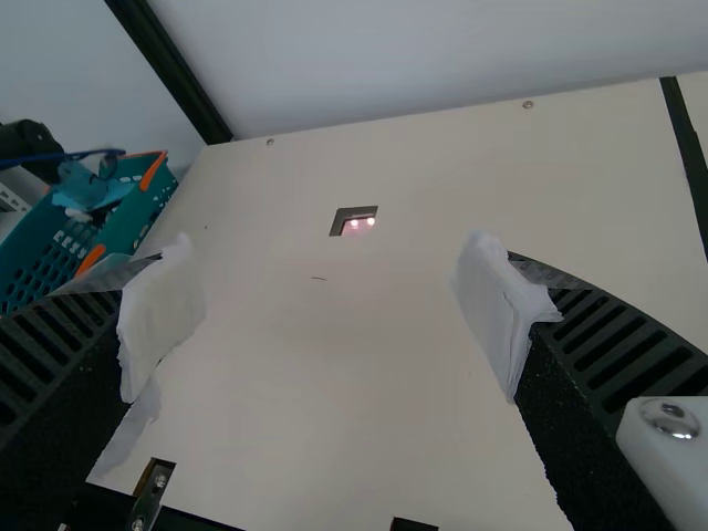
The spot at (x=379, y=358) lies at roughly 46.0 cm from the camera.
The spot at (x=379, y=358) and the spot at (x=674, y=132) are 43.4 cm apart.
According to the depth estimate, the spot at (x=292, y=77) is 76.1 cm from the camera.
